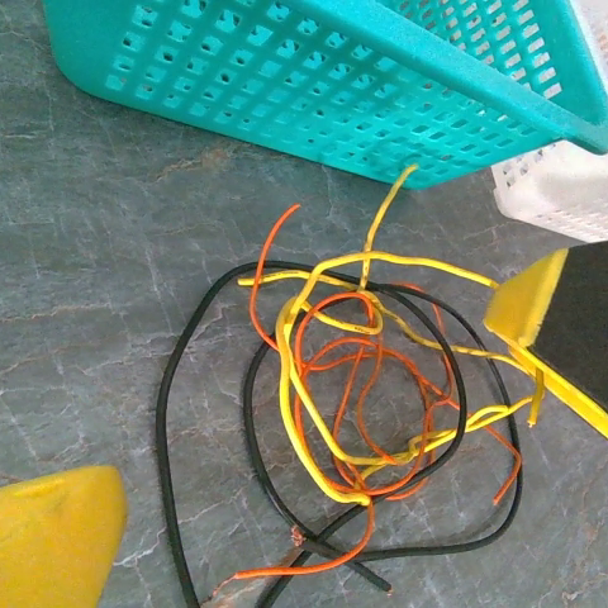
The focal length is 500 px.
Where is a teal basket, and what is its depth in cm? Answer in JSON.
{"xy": [366, 88], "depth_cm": 18.7}
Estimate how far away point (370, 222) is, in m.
0.269
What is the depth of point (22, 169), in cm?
17.2
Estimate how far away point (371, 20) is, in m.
0.140
